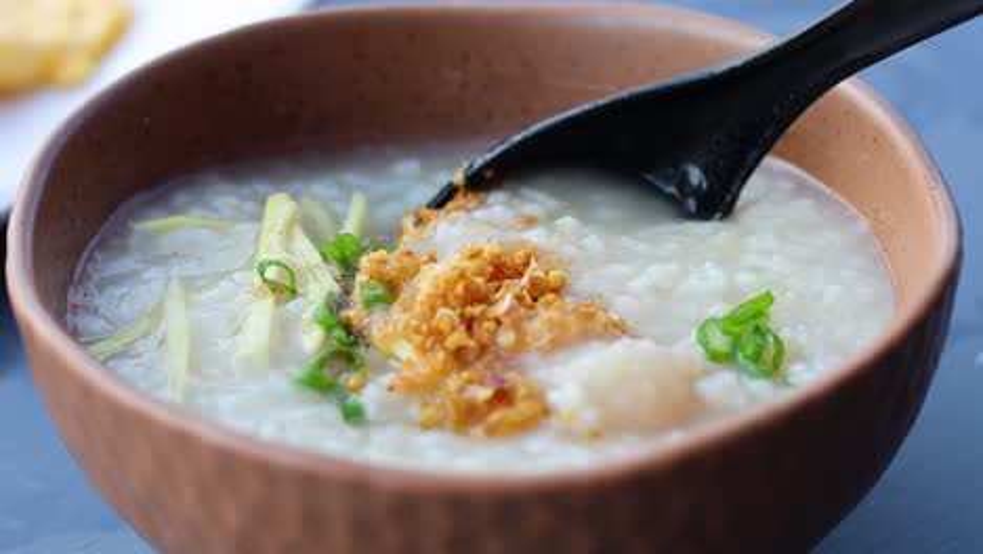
Report the depth value at the sliced scallion near [744, 338]. Report lengths in centimeters. Just the number.
Answer:
35.0
Could you tell me how long the congee near [471, 305] is in the real world (centimeters)? Just the number.
Answer:
12.9
how wide would u say the sliced scallion near [744, 338] is
Report lengths in centimeters. Just the number.
Answer:
1.3
